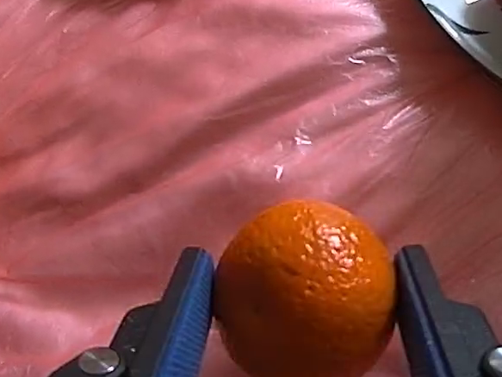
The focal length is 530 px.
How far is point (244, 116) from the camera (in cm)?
17.4
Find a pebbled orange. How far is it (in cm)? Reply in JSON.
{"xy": [306, 292], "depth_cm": 9.9}
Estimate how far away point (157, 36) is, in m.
0.200
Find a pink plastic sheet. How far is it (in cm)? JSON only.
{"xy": [164, 97], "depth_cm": 18.4}
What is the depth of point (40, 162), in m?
0.181
